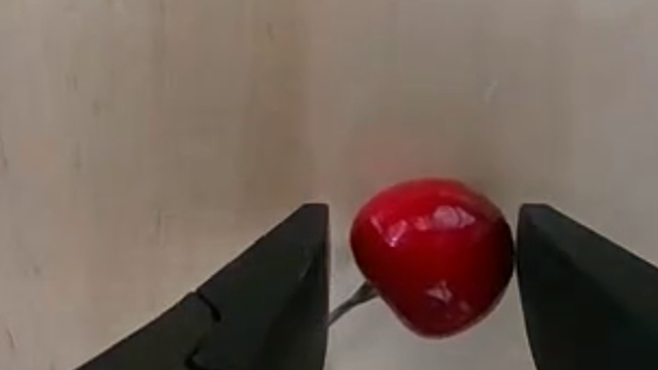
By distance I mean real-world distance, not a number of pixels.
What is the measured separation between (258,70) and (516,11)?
4.2cm

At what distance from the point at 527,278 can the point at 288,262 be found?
0.04 meters

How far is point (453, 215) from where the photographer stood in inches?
4.09

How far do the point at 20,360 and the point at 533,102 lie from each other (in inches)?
3.68

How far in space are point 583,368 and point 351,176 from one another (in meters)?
0.05

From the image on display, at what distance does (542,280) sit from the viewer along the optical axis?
3.68 inches

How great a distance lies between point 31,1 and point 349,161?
5.2 centimetres

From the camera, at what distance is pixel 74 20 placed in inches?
3.98

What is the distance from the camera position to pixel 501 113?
0.374 feet

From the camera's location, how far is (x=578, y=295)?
3.21 inches

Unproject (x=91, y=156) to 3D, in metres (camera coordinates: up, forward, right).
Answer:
(0.004, 0.108, -0.036)

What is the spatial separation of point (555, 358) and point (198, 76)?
6.4cm

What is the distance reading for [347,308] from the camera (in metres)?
0.12

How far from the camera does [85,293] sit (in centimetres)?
11.6

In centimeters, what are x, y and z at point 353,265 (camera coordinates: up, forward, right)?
(-1.3, 12.0, 0.4)

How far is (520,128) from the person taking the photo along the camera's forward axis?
0.12m

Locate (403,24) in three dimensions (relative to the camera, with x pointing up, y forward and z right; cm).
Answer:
(2.5, 10.7, 1.2)

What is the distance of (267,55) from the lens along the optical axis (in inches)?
4.18
